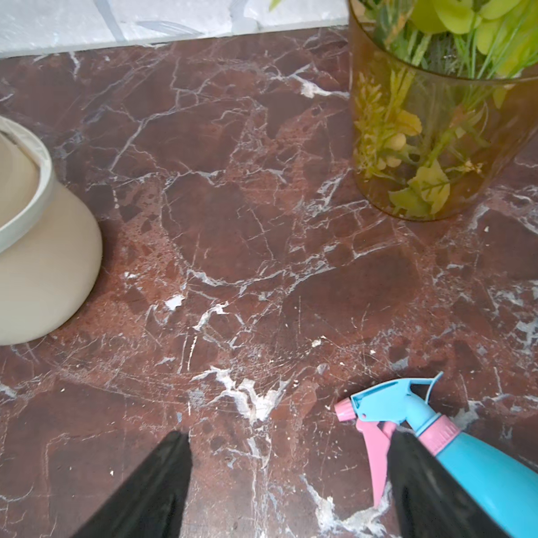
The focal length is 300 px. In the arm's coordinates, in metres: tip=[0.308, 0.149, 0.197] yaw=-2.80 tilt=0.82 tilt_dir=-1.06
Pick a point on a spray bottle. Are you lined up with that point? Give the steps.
Spray bottle: at (532, 510)
Going straight down, the gripper lands at: (327, 407)
Offset right in the picture ≈ 0.127 m
Offset up in the picture ≈ -0.049 m
Picture right, in the arm's axes = (cos(yaw), sin(yaw)) = (cos(-2.80), sin(-2.80)) = (-0.942, -0.335)
Picture up, in the arm's axes = (-sin(yaw), cos(yaw)) = (0.335, -0.942)
Move = offset right × picture right + offset up × picture up = 0.127 × (-0.942, -0.335) + (-0.049) × (0.335, -0.942) = (-0.136, 0.004) m
New position = tip + move = (0.308, 0.149) + (-0.136, 0.004) = (0.172, 0.153) m
Distance to move = √((-0.136)² + 0.004²) = 0.136 m
Lined up (within 0.02 m)? 0.136 ≥ 0.02, so no
